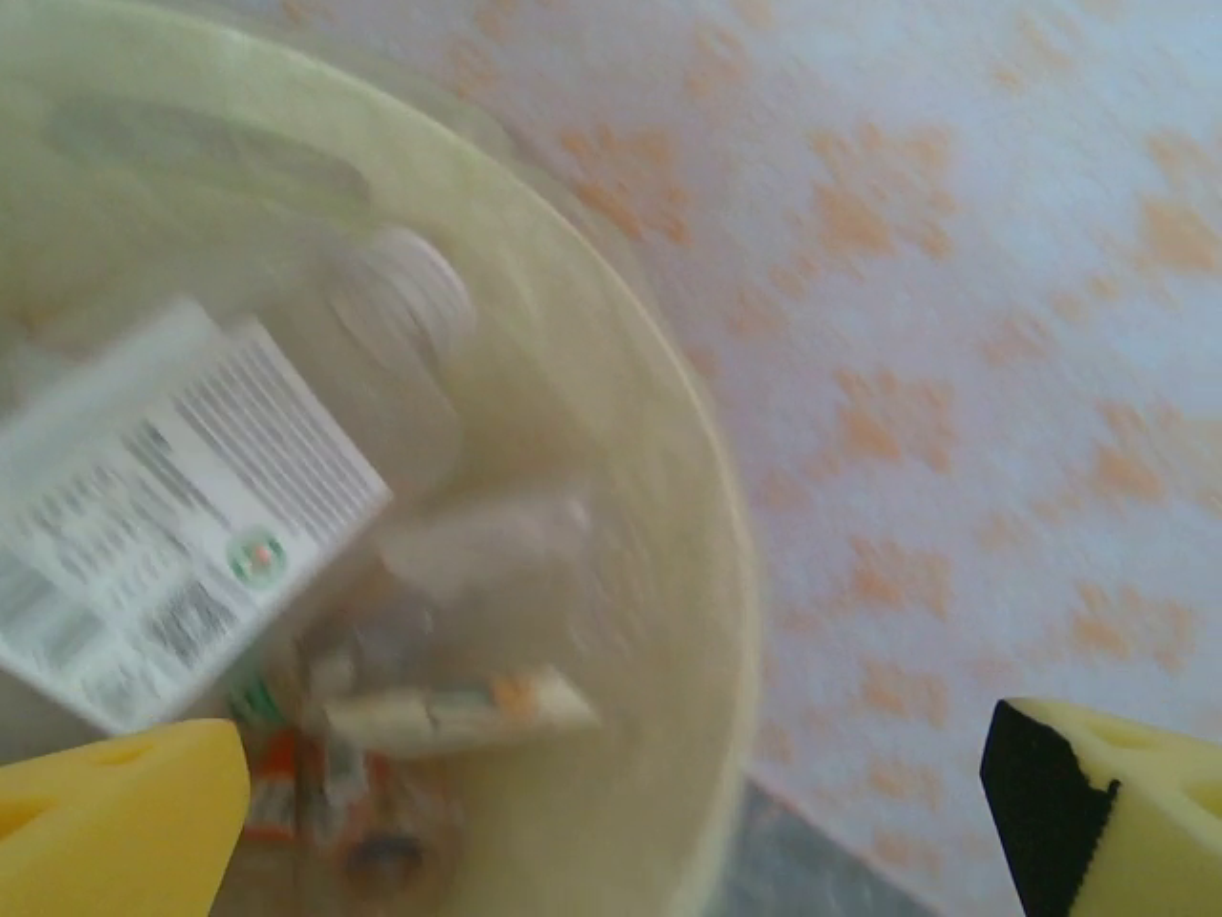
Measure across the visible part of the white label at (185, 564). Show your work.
True size ~ 6.1 cm
Endpoints: (89, 440), (247, 643)
Apparent size = sqrt((247 - 89)**2 + (643 - 440)**2) = 257 px
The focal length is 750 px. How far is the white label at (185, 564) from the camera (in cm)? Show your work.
Depth = focal length * true size / apparent size = 750 * 6.1 / 257 = 17.8 cm
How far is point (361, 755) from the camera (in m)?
0.225
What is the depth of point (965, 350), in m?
0.273
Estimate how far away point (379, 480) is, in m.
0.204
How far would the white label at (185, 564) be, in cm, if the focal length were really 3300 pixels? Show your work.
Depth = focal length * true size / apparent size = 3300 * 6.1 / 257 = 78.3 cm
